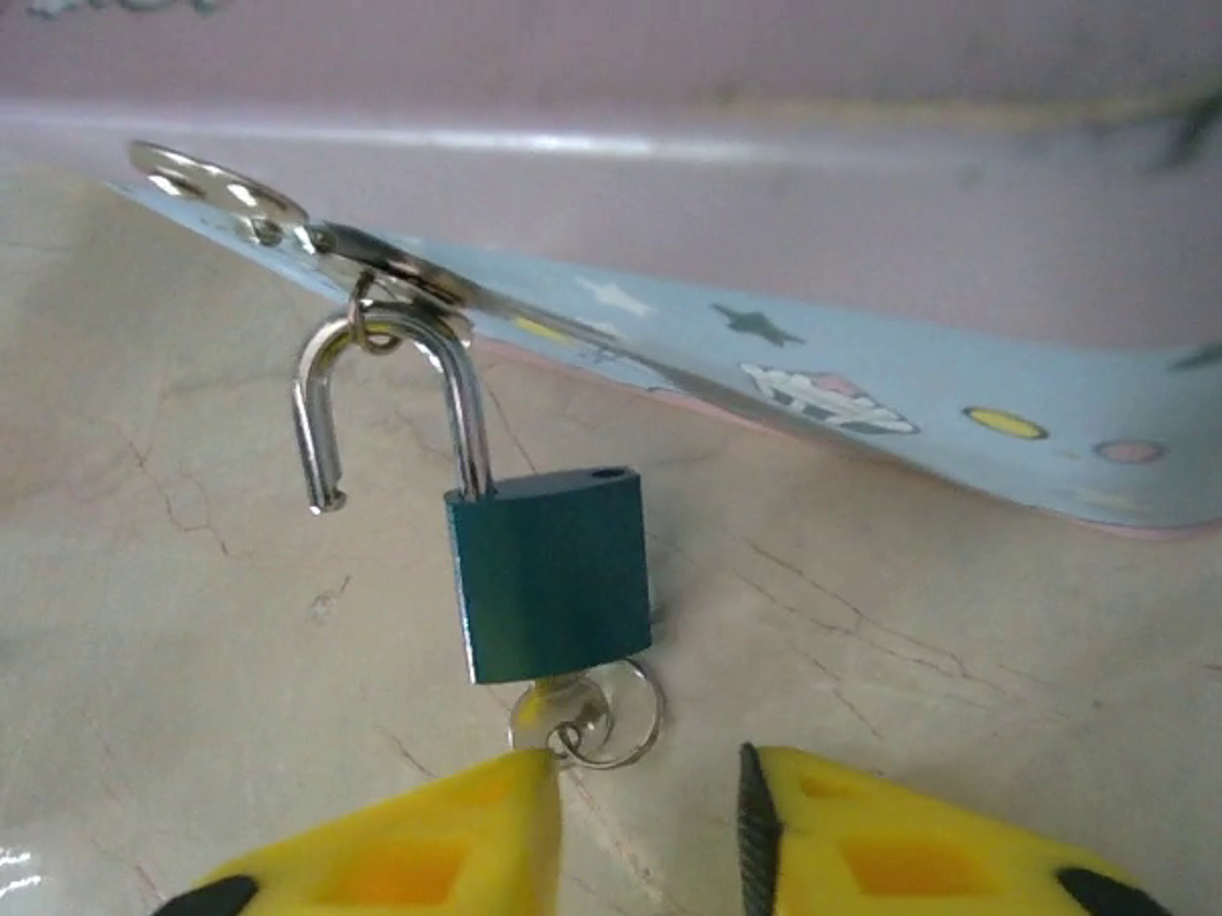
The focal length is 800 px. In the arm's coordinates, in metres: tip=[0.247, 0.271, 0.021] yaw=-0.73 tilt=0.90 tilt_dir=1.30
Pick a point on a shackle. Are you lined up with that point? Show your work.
Shackle: at (384, 396)
Going straight down, the gripper lands at: (697, 785)
Error right in the picture ≈ -0.065 m
Error up in the picture ≈ 0.071 m
Picture right, in the arm's axes = (cos(yaw), sin(yaw)) = (cos(-0.73), sin(-0.73)) = (0.745, -0.667)
Picture up, in the arm's axes = (-sin(yaw), cos(yaw)) = (0.667, 0.745)
Move = error right × picture right + error up × picture up = -0.065 × (0.745, -0.667) + 0.071 × (0.667, 0.745) = (-0.001, 0.096) m
Goal = tip + move = (0.247, 0.271) + (-0.001, 0.096) = (0.246, 0.367) m
Length of the move = √((-0.001)² + 0.096²) = 0.096 m
Lined up (within 0.02 m)? 0.096 ≥ 0.02, so no
